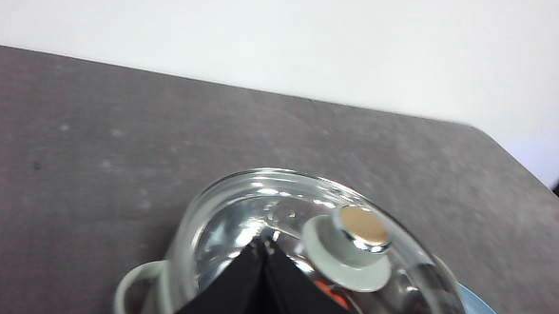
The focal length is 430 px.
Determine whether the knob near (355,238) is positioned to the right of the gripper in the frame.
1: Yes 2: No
1
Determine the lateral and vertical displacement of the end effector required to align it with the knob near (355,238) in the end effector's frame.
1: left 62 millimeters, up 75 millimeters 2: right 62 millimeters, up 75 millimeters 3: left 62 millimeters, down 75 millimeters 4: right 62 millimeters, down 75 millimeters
4
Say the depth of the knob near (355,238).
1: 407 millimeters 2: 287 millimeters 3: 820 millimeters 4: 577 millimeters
2
